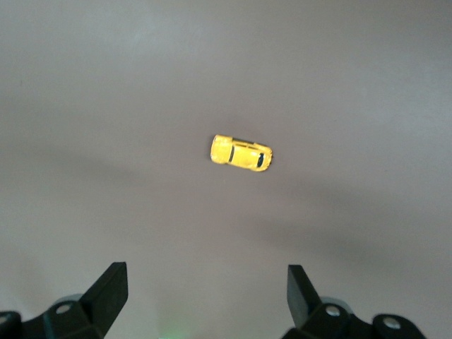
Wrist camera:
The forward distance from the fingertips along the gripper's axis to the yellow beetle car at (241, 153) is 299 mm.
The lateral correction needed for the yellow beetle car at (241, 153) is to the right.
